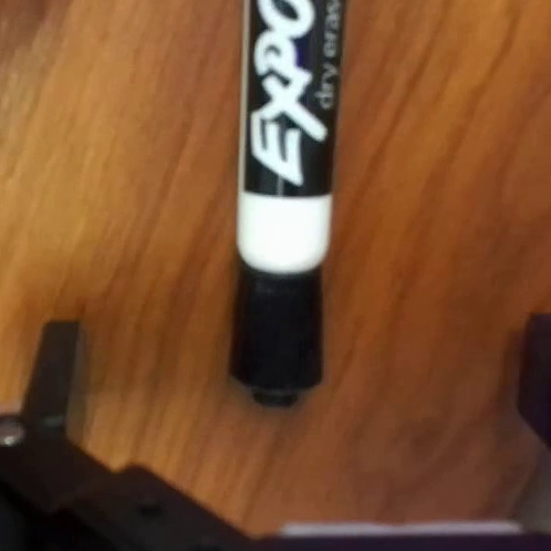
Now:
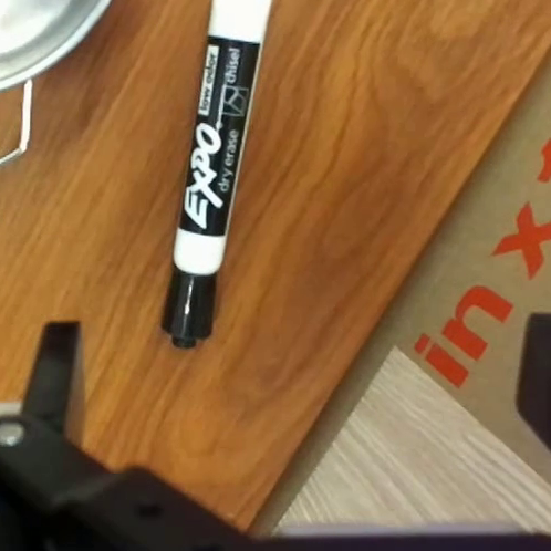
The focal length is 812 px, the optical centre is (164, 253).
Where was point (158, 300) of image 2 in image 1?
[214, 326]
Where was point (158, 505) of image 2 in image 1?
on the gripper
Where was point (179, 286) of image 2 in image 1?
[252, 296]
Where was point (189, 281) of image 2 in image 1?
[270, 287]
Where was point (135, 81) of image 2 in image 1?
out of view
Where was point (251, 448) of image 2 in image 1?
out of view
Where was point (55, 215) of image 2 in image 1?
[10, 192]
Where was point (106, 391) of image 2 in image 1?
hidden
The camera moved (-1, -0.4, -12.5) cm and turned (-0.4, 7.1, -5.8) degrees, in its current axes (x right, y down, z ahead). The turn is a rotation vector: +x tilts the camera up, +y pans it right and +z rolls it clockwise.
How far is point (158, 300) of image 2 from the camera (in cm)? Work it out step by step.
Match in image 1: (214, 326)
Lens distortion: small
With the camera's turn undone = (214, 326) rotated by (0.4, -7.1, 5.8) degrees = (106, 320)
Parallax in x = 106 - 158 = -52 px
Pixels from centre = 106 - 164 = -58 px
Depth = (focal length · move right - pixels from centre · move ahead) / parallax = (812 · (-1) - (-58) · (-12.5)) / (-52) = (-812 - 725) / (-52) = -1537 / (-52) = 29.6 cm
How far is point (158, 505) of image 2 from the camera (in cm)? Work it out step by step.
Match in image 1: it moves with the camera, so can't triangulate
Depth ≈ 9.1 cm
